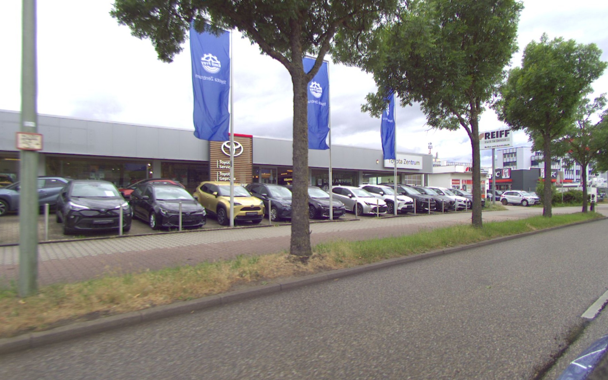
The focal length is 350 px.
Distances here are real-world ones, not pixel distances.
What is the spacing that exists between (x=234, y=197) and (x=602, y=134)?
19834mm

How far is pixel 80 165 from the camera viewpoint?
2613 centimetres

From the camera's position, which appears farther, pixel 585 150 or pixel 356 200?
pixel 585 150

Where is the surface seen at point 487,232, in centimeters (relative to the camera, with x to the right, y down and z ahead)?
(573, 128, 1092)

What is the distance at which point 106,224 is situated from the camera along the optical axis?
33.8 ft

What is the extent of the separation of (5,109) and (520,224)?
20.4 metres

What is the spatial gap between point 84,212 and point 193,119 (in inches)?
166

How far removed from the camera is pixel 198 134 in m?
11.6

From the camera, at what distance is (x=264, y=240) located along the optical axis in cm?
975

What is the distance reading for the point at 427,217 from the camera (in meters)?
18.0

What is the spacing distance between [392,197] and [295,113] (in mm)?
14638

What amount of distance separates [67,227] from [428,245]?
9891 millimetres

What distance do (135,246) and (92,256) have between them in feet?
3.93

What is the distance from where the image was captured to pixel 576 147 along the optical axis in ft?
69.6

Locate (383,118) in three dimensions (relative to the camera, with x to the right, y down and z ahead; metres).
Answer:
(4.18, -3.62, 18.22)

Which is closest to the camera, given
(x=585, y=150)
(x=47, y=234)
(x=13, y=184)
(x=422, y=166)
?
(x=47, y=234)

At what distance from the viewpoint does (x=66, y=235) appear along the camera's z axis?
9932 mm

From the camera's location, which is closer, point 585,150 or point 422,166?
point 585,150

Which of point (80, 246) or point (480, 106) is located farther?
point (480, 106)

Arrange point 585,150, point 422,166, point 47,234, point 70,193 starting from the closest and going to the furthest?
point 47,234
point 70,193
point 585,150
point 422,166

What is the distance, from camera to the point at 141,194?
13.0 meters

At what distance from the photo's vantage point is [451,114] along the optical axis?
13.3 meters

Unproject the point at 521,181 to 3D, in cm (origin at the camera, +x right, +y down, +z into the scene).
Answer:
(4182, -165, 6721)
